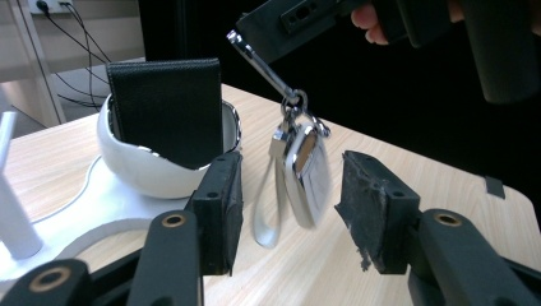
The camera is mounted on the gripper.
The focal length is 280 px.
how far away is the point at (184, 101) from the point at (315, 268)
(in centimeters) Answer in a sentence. distance from the point at (315, 268) to the point at (184, 101) is roughly 19.4 cm
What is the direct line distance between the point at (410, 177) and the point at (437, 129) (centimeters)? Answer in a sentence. A string stretched from the point at (410, 177) to the point at (437, 129) would measure 53.4 cm.
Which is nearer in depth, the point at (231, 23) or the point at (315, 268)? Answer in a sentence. Between the point at (231, 23) and the point at (315, 268), the one that comes first in depth is the point at (315, 268).
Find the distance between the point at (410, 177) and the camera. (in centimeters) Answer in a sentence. The distance from the camera to the point at (410, 177) comes out to 38.4 cm.
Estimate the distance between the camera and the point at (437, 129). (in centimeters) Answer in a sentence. The camera is separated from the point at (437, 129) by 81.3 cm.
